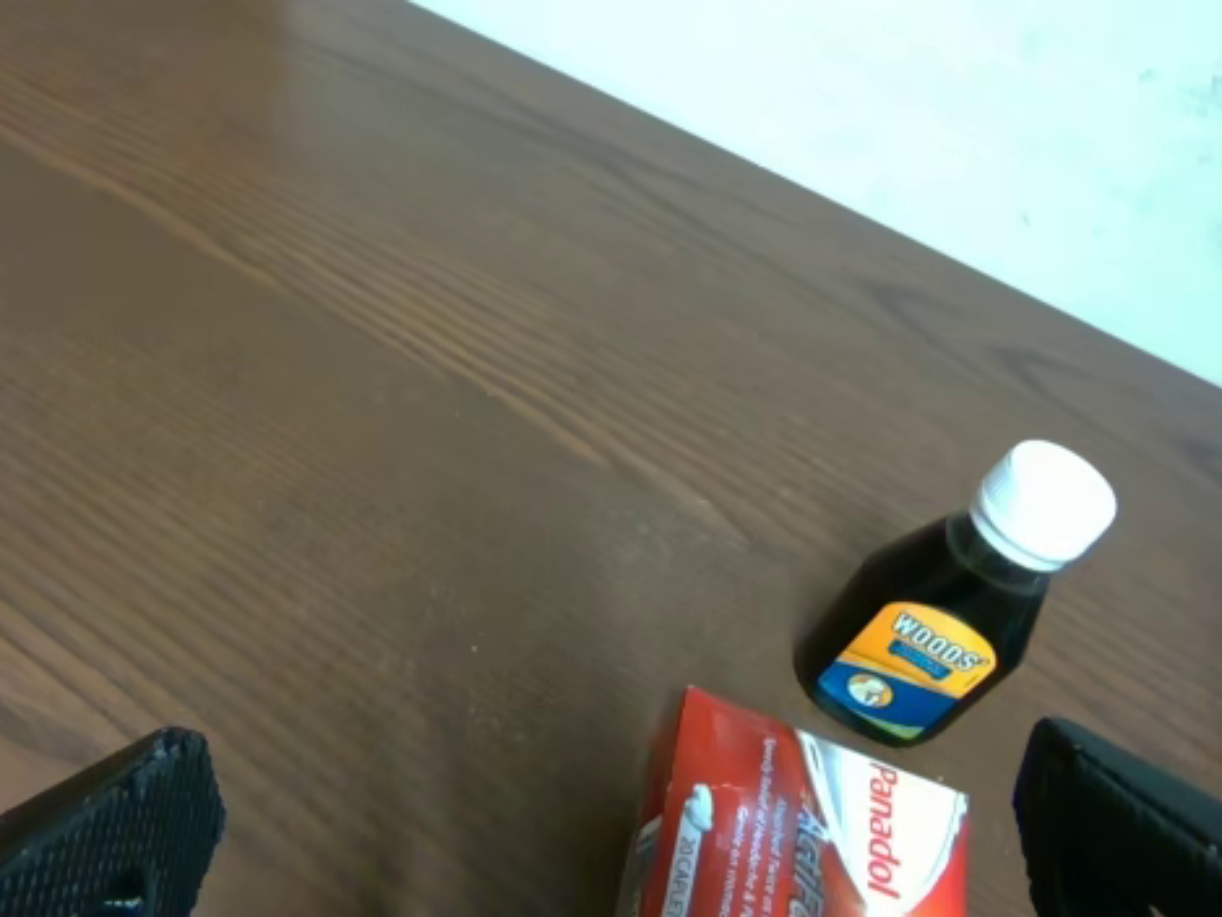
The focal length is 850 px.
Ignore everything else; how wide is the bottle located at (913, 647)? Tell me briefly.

Just about 4.8 cm.

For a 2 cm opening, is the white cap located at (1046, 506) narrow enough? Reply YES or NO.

NO.

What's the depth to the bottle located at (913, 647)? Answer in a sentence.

It's 25.0 cm away.

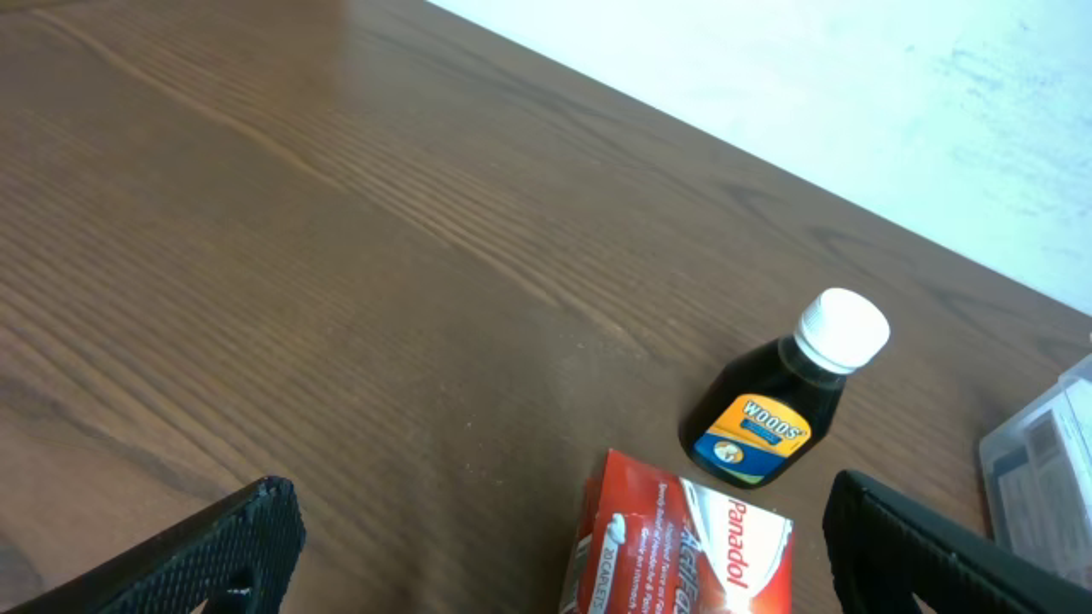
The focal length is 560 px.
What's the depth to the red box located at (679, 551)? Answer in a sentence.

It's 21.3 cm away.

